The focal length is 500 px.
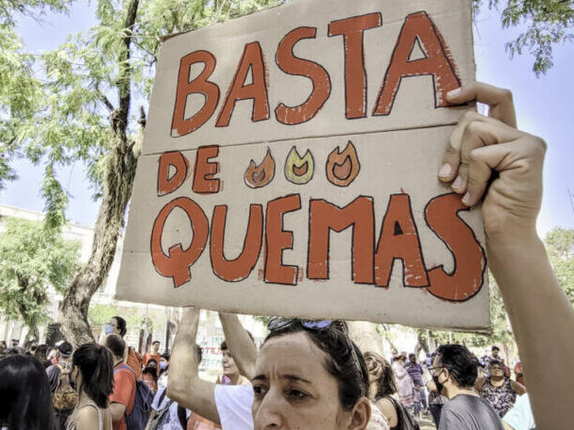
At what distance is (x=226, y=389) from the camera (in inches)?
95.8

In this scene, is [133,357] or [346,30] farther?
[133,357]

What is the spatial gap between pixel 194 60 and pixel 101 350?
2493 mm

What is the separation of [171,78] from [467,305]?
4.44ft

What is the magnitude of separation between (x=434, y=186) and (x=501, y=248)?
0.30 m

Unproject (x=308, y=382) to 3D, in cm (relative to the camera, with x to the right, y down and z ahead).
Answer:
(6, 51, 155)

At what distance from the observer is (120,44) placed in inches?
300

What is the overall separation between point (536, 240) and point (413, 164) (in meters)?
0.41

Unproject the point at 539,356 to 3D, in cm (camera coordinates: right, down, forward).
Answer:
(45, 26, 96)

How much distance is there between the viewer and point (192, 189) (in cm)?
170

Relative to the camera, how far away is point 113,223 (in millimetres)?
8619

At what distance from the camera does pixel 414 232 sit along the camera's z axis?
4.32ft

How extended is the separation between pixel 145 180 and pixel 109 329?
17.6ft

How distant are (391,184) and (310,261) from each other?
31cm

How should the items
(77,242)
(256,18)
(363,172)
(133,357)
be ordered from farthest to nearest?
(77,242)
(133,357)
(256,18)
(363,172)

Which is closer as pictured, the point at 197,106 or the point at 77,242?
the point at 197,106

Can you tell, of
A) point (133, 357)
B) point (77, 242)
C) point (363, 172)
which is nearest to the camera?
point (363, 172)

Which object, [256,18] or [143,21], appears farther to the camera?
[143,21]

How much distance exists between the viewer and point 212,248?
62.7 inches

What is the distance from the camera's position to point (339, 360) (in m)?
1.66

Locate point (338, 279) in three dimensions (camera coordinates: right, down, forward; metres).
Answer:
(0.14, 0.18, 1.40)

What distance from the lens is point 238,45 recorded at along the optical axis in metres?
1.79

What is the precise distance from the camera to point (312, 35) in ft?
5.46
